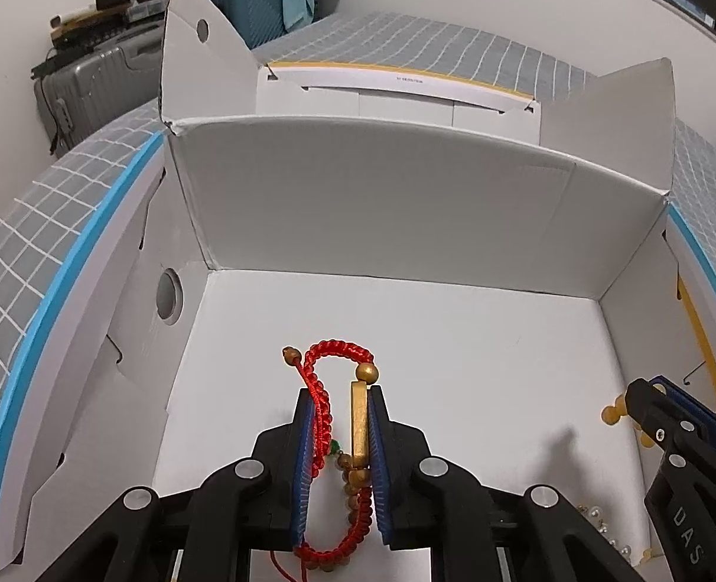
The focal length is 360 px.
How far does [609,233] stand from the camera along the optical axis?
0.21 m

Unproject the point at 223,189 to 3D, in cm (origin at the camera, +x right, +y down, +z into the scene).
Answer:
(-7.9, -6.1, 19.9)

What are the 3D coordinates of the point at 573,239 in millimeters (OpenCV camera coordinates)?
(152, -38, 221)

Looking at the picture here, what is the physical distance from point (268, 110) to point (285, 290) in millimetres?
244

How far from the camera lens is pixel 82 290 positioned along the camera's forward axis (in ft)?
0.35

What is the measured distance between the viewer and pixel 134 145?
1.244 ft

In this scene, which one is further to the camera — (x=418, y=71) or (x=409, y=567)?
(x=418, y=71)

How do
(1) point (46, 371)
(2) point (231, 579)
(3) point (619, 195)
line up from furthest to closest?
(3) point (619, 195) > (1) point (46, 371) > (2) point (231, 579)

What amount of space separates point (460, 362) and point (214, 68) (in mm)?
278

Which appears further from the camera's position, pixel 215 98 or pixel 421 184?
pixel 215 98

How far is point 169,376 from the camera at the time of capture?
0.623 feet

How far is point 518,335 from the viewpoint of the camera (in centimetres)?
23.8

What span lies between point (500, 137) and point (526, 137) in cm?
26.5

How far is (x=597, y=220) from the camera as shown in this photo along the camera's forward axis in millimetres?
205

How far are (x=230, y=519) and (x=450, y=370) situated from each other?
181 millimetres

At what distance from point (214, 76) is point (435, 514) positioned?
29.6cm

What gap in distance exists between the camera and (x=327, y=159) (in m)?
0.19

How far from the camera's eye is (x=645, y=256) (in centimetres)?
20.7

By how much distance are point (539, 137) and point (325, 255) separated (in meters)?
0.33

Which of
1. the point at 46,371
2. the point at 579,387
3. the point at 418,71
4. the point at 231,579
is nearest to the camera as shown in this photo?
the point at 231,579

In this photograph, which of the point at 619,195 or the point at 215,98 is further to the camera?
the point at 215,98

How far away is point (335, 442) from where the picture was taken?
17.6 centimetres

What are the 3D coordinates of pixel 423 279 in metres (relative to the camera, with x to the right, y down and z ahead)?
(0.048, -0.008, 0.259)
